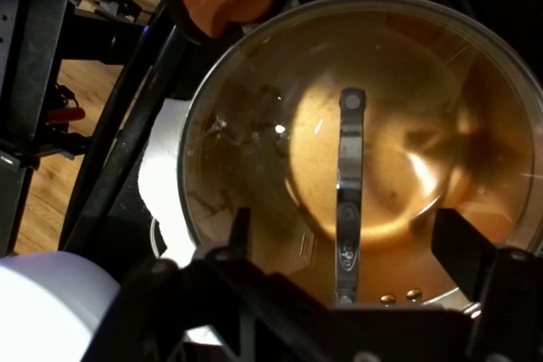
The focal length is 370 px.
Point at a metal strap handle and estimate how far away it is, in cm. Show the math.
Position in the image: (350, 175)
Edge pixels: (337, 196), (361, 196)
Size in pixels = 361 - 337 = 24 px
True size ≈ 1.1 cm
Depth = focal length * true size / size in pixels = 370 * 1.1 / 24 = 17.0 cm
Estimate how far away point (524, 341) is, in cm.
7.4
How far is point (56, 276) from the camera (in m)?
0.34
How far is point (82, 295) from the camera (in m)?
0.34
